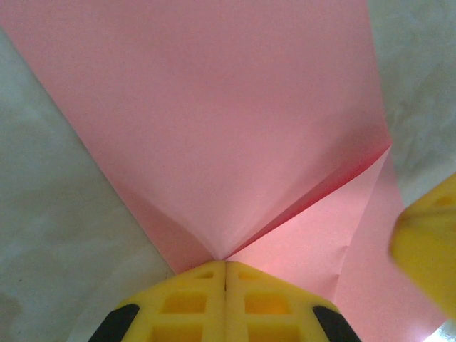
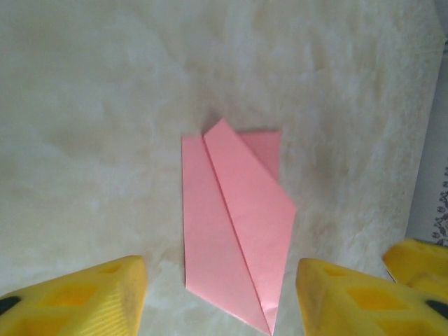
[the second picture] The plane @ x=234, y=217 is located 11 centimeters from the end effector's fingertips.
